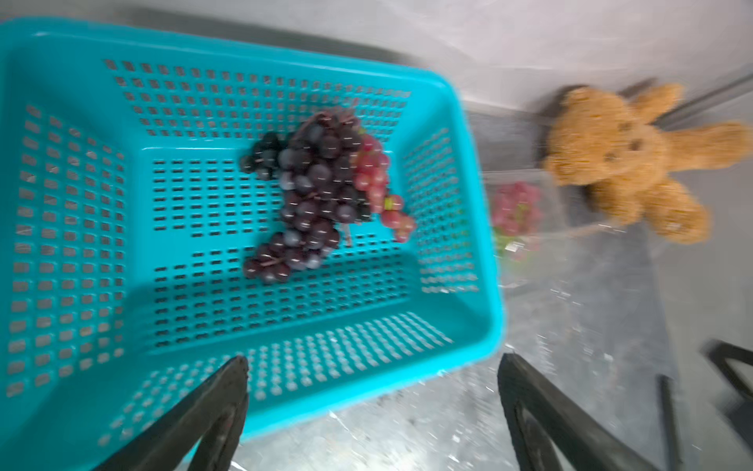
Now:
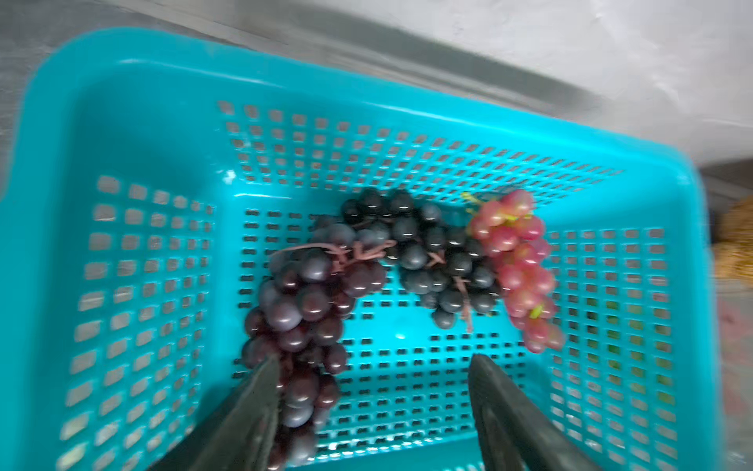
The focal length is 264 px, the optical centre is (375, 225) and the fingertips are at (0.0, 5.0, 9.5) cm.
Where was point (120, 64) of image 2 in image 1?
[30, 37]
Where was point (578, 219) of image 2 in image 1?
[412, 140]
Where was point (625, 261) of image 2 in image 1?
[437, 159]
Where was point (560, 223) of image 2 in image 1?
[406, 146]
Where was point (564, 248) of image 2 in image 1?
[412, 163]
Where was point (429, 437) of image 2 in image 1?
[327, 313]
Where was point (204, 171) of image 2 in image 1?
[112, 127]
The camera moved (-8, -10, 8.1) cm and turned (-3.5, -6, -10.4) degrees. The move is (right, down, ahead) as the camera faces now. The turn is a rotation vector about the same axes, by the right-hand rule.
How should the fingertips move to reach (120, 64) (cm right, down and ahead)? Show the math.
Match in image 1: (30, 37)
Lens distortion: small, but non-square pixels can throw off triangulation
Estimated depth ≈ 9.2 cm
Right of the camera ≈ -8.9 cm
Down from the camera ≈ -5.3 cm
Offset = (right, down, depth) - fingertips = (-8.9, -5.3, 9.2) - (0.0, 5.0, 9.5) = (-8.9, -10.3, -0.3) cm
If I closed now, would that point be between the fingertips? no
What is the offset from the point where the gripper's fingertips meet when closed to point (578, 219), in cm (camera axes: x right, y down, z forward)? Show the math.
Match in image 1: (412, 140)
Lens distortion: small
With the camera's turn undone = (412, 140) rotated by (3.5, 6, 10.4) degrees = (459, 131)
Disparity in x = 459 - 578 = -119 px
Pixels from centre = 459 - 375 = 84 px
Depth = (focal length * move right - pixels from centre * move ahead) / disparity = (264 * (-8) - 84 * 8.1) / (-119) = (-2112 - 680.4) / (-119) = -2792.4 / (-119) = 23.5 cm
Right of the camera = (x - centre x) * depth / focal length = (578 - 375) * 23.5 / 264 = 18.1 cm
Down from the camera = (y - centre y) * depth / focal length = (219 - 225) * 23.5 / 264 = -0.5 cm
Offset = (right, down, depth) - fingertips = (18.1, -0.5, 23.5) - (0.0, 5.0, 9.5) = (18.1, -5.5, 14.0) cm
If I closed now, would that point be between the fingertips? no
